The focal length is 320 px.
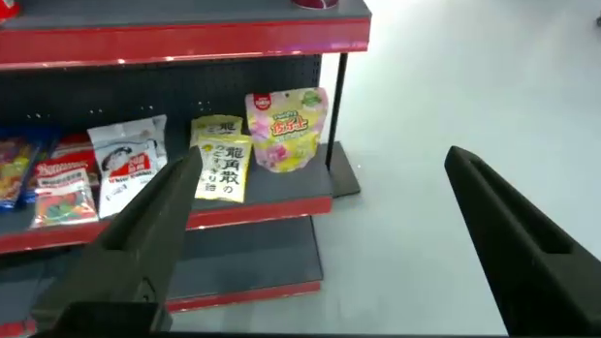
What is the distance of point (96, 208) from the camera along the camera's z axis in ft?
2.263

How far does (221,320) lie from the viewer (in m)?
1.042

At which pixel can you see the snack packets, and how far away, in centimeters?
[221,169], 74.1 centimeters

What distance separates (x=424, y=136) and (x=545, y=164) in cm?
59.6

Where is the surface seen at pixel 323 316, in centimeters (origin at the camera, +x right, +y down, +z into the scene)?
(7.7, 49.6, 107.1)

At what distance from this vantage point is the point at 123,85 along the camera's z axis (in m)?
0.763

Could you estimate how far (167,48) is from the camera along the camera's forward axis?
37.5 centimetres

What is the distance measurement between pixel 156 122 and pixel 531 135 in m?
1.828

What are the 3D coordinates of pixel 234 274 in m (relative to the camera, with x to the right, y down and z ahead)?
(-0.218, 0.351, 1.055)

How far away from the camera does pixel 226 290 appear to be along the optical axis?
102.7 cm

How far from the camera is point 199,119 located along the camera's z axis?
2.774 feet

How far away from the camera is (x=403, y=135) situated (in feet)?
5.327

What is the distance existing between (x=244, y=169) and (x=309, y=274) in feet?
1.656

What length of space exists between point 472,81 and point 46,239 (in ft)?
6.887

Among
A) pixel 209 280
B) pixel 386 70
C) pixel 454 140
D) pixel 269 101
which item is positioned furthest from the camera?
pixel 386 70

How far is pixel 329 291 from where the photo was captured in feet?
3.671

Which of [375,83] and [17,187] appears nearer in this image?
[17,187]

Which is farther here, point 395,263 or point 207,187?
point 395,263
